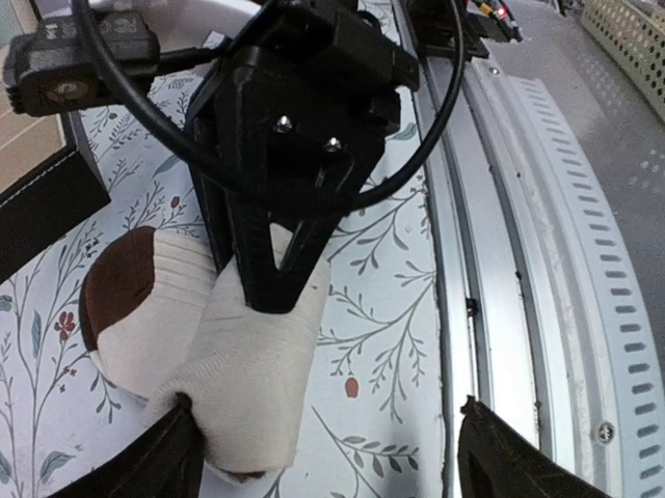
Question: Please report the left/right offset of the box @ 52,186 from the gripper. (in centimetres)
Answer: 15.1 centimetres left.

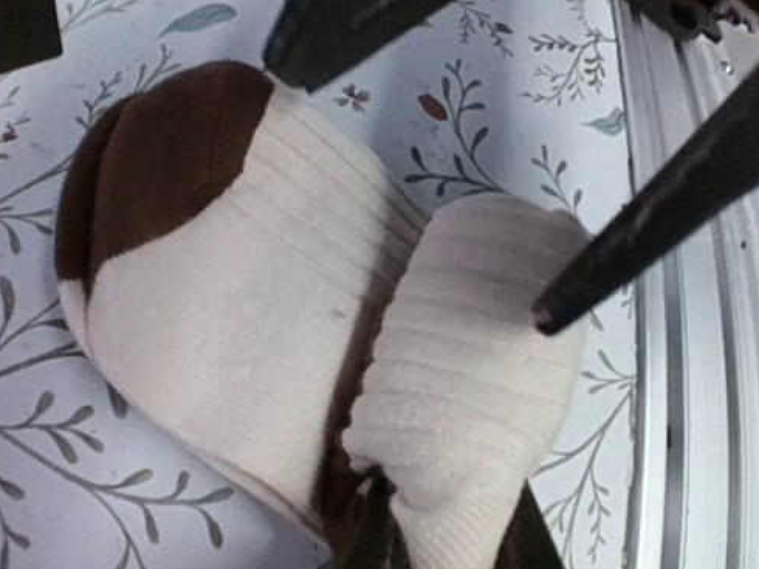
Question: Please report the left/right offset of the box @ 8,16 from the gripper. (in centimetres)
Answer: 11.1 centimetres left.

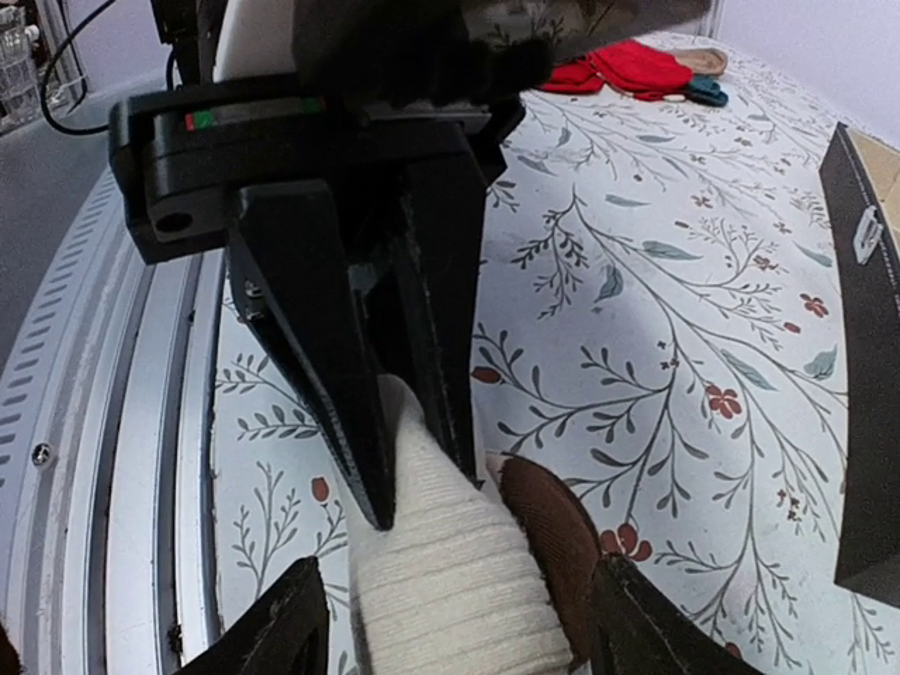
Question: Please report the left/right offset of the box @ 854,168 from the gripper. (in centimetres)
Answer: 24.9 centimetres right.

